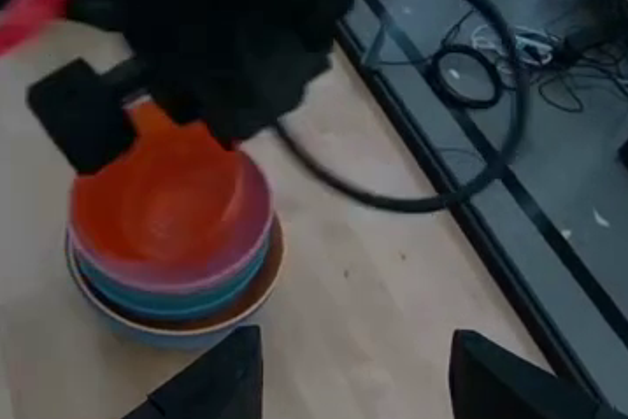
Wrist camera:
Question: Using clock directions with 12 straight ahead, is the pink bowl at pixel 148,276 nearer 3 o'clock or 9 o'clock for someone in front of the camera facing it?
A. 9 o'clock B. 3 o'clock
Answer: B.

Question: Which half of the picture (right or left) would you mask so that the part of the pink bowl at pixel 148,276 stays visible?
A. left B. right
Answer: B.

